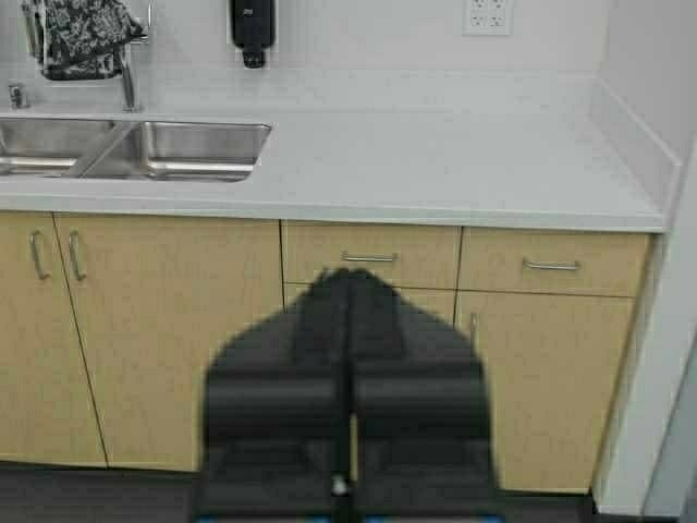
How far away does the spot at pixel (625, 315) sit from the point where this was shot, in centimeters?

130.6

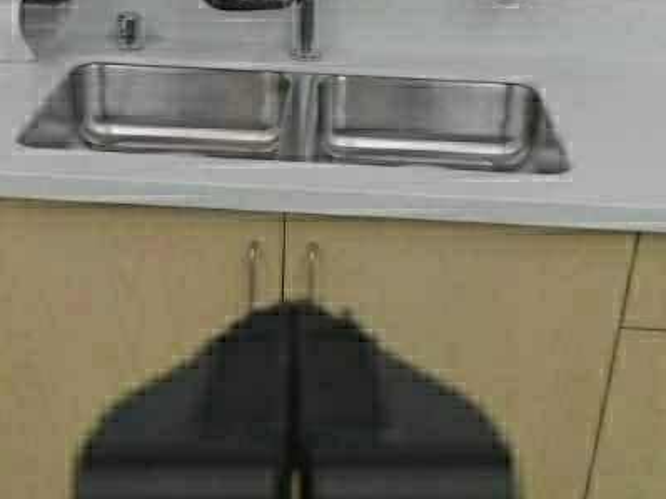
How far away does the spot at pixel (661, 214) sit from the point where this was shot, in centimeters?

129.5

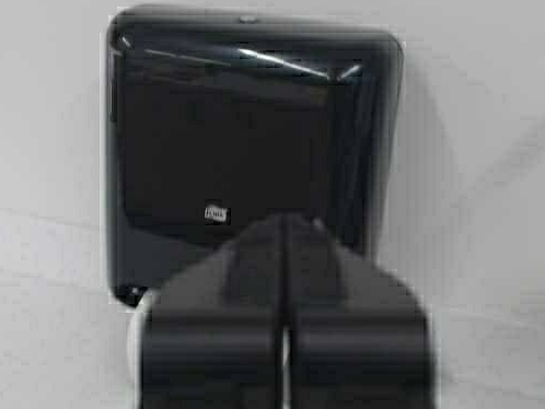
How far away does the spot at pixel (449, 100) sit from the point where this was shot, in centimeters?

79.9

